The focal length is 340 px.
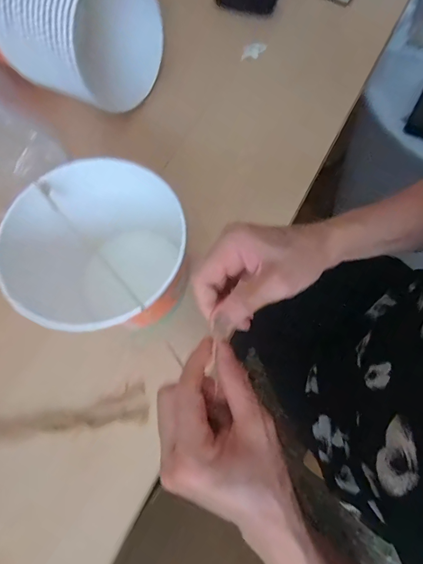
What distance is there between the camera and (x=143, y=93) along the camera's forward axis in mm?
537

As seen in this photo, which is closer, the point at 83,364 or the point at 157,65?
the point at 83,364

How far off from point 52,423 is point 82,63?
0.46 m

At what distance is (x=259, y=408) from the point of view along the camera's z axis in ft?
0.83

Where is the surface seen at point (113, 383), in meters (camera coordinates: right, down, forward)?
(-0.110, 0.117, 0.414)

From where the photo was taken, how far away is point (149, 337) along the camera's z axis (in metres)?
0.45

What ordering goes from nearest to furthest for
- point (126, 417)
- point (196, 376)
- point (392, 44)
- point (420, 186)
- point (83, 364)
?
1. point (196, 376)
2. point (420, 186)
3. point (126, 417)
4. point (83, 364)
5. point (392, 44)

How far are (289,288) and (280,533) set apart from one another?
0.17m

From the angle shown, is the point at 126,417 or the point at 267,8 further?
the point at 267,8

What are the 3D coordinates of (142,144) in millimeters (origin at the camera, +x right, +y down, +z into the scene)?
(-117, -240, 598)

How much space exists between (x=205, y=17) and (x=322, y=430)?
67.5 cm

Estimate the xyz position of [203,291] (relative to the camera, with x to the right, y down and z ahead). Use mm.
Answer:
(-5, 7, 269)

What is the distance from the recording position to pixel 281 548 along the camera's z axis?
246 millimetres

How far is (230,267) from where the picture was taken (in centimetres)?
27.0

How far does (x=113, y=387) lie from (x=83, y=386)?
4.2 cm

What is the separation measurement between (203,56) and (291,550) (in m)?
0.70

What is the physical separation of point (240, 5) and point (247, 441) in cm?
66.8

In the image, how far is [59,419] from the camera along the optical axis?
401 millimetres

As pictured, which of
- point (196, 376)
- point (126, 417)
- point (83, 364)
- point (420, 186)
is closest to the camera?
point (196, 376)

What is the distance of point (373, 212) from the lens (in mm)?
303

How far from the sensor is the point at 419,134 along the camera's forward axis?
558 mm

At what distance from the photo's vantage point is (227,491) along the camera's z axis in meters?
0.23

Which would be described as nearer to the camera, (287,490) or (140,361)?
(287,490)
